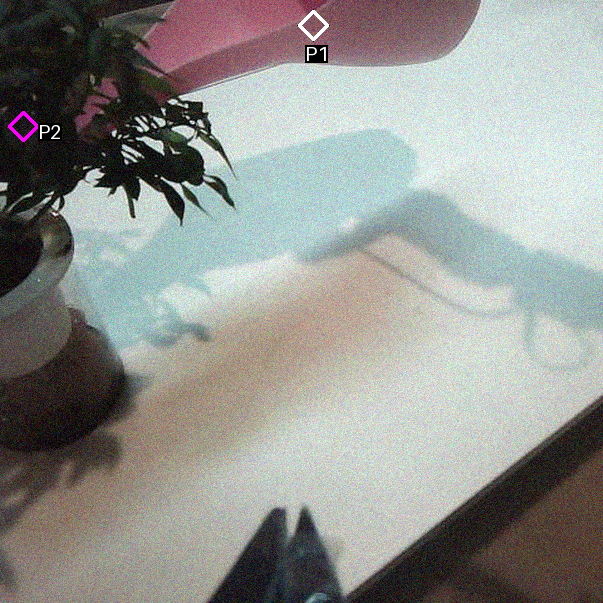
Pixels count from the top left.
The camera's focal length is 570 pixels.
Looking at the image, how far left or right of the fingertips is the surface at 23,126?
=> left 113 mm
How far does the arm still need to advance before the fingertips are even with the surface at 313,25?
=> 337 mm
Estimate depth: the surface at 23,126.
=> 214 mm
